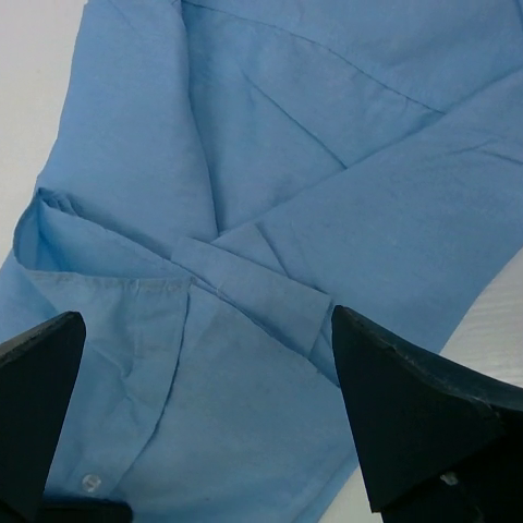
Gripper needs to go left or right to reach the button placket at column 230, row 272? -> right
